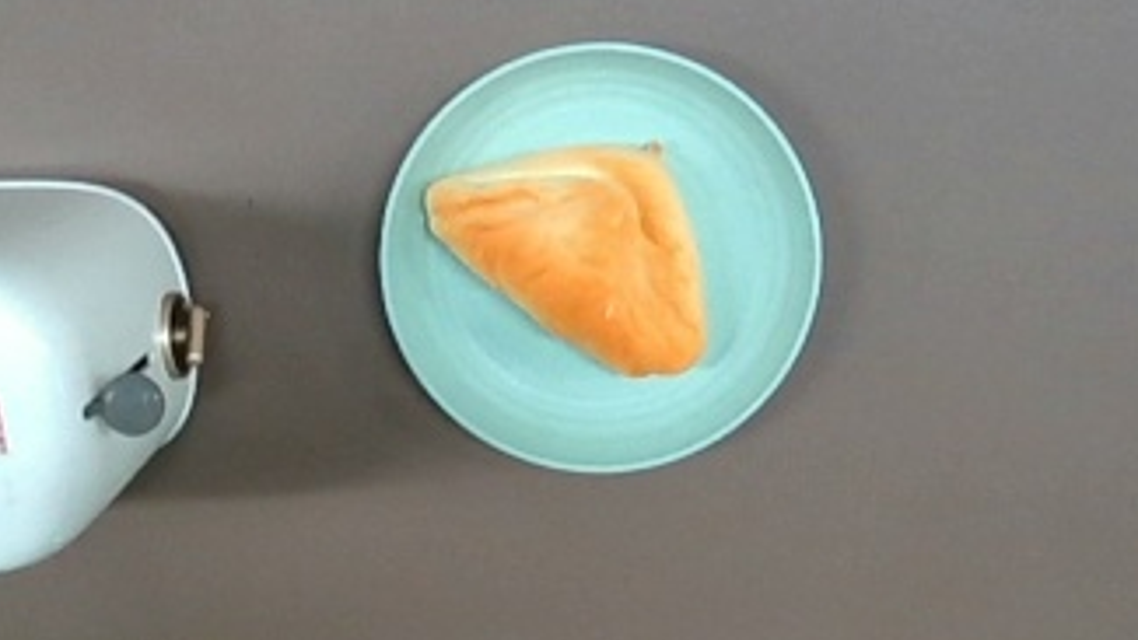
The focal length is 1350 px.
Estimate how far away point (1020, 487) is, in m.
0.661
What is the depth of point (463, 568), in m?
0.678
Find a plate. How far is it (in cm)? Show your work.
Location: (495, 372)
Edges: (383, 257), (821, 257)
Span in pixels = 821 − 383 = 438 px
Real span ≈ 20.0 cm
Distance = focal length × real span / span in pixels = 1350 × 20.0 / 438 = 61.6 cm
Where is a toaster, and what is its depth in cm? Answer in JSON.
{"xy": [36, 313], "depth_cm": 49.3}
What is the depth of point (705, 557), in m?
0.674
